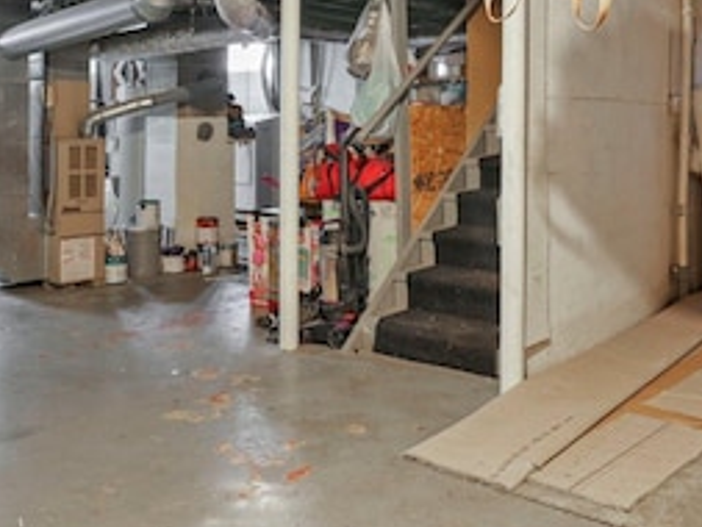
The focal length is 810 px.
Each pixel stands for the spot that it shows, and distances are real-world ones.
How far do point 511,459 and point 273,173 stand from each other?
878 cm

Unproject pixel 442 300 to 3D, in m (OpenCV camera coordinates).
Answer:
(0.57, 0.20, 5.01)

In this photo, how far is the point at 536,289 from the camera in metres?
4.12

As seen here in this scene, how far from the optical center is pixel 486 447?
11.3ft

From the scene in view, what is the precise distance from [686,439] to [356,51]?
10.6 feet

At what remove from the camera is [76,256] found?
7170 millimetres

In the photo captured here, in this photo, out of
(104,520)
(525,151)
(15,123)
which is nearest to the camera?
(104,520)

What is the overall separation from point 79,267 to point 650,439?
5205mm

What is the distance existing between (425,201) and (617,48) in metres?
1.62

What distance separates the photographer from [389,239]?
5350 millimetres

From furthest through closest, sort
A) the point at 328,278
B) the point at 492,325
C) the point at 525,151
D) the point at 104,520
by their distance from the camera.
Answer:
the point at 328,278, the point at 492,325, the point at 525,151, the point at 104,520

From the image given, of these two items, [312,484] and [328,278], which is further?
[328,278]

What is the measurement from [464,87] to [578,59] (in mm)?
2066

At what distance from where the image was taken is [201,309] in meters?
6.27

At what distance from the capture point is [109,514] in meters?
3.01

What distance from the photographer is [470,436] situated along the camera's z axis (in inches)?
140

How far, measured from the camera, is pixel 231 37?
241 inches

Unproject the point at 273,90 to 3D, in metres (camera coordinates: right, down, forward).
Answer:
(-0.85, -1.95, 8.82)

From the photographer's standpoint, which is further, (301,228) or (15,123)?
(15,123)

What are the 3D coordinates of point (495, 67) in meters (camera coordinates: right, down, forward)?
(1.07, -1.45, 5.78)

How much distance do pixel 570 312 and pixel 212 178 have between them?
4.43 metres

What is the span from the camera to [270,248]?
589 cm

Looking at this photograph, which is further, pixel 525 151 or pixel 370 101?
pixel 370 101
